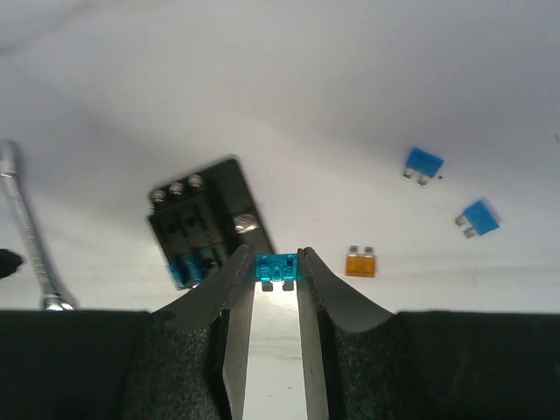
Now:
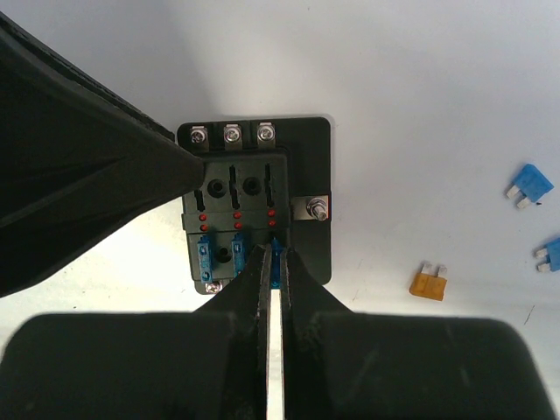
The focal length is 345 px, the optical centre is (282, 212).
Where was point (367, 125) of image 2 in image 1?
[267, 152]
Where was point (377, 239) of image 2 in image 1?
[304, 235]
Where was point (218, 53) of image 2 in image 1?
[159, 134]
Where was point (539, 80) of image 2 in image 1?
[397, 77]
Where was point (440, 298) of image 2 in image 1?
[372, 275]
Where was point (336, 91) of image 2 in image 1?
[238, 135]
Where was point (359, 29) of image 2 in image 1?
[239, 89]
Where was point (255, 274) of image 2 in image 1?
on the gripper
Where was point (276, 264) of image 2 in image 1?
on the gripper
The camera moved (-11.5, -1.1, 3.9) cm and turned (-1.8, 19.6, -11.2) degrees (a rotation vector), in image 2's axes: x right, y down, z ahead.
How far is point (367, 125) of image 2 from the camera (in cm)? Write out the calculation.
In image 1: (267, 152)
Lens distortion: small
Corrected for the turn = (267, 152) rotated by (1.8, -19.6, 11.2) degrees = (157, 122)
Shift in x = 157 - 367 = -210 px
Pixels from centre = 157 - 282 = -125 px
Depth = (focal length × move right - pixels from centre × move ahead) / shift = (345 × (-11.5) - (-125) × 3.9) / (-210) = (-3967.5 - (-487.5)) / (-210) = -3480 / (-210) = 16.6 cm
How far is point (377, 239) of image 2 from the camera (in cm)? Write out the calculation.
In image 1: (304, 235)
Lens distortion: small
Corrected for the turn = (304, 235) rotated by (1.8, -19.6, 11.2) degrees = (180, 217)
Shift in x = 180 - 377 = -197 px
Pixels from centre = 180 - 282 = -102 px
Depth = (focal length × move right - pixels from centre × move ahead) / shift = (345 × (-11.5) - (-102) × 3.9) / (-197) = (-3967.5 - (-397.8)) / (-197) = -3569.7 / (-197) = 18.1 cm
